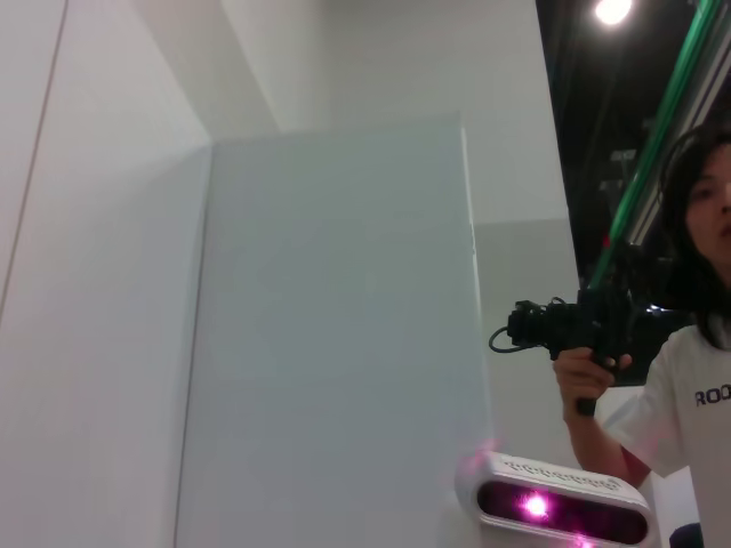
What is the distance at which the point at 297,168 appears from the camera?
0.980 m

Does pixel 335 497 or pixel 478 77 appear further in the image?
pixel 478 77

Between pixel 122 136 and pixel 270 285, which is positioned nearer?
pixel 122 136

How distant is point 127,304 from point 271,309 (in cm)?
20.8

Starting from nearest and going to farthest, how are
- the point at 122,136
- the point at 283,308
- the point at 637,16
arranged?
the point at 122,136 < the point at 283,308 < the point at 637,16

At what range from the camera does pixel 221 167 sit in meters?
1.006

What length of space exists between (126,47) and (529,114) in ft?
4.654

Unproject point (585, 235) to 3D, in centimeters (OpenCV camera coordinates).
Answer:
(146.5, -26.7, 450.0)

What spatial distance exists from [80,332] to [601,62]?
334.4cm

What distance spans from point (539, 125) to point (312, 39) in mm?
677

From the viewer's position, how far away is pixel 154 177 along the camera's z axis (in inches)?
33.03

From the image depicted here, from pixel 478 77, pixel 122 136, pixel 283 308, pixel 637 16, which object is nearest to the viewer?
pixel 122 136

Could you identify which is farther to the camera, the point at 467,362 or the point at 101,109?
the point at 467,362

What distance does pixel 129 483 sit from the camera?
0.739 m

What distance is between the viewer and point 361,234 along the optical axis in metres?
0.927

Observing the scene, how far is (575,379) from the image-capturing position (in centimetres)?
88.5

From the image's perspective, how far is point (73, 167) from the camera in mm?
667

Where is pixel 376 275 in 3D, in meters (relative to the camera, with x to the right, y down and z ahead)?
(0.024, -0.002, 0.903)

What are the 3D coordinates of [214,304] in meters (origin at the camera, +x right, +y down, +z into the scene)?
(-0.191, 0.036, 0.929)

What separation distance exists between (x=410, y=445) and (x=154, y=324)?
1.093 feet

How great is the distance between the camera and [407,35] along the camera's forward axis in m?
2.135

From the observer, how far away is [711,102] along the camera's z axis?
2.865 meters

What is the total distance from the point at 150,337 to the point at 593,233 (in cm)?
410.6
